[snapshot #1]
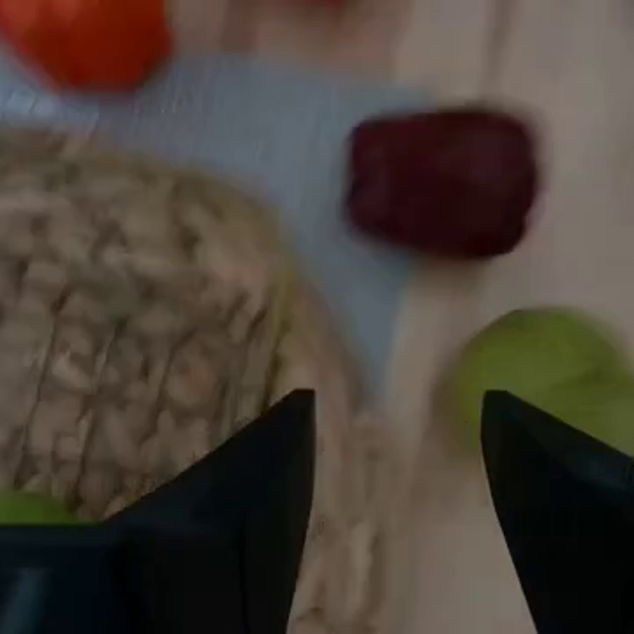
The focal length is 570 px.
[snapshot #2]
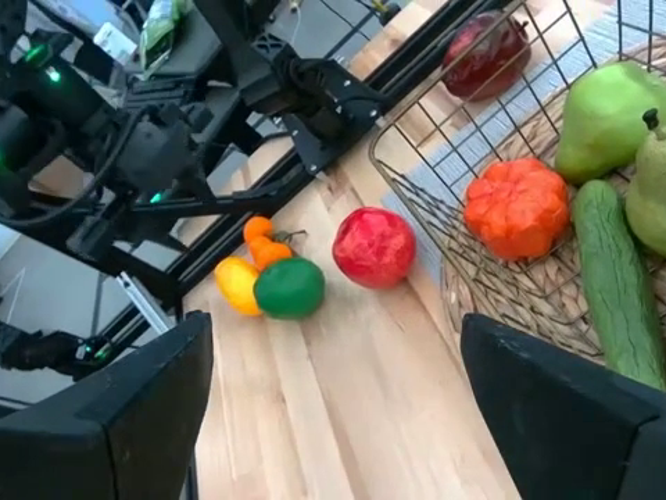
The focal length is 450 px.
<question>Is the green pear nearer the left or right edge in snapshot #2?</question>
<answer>right</answer>
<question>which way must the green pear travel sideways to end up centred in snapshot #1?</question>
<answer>left</answer>
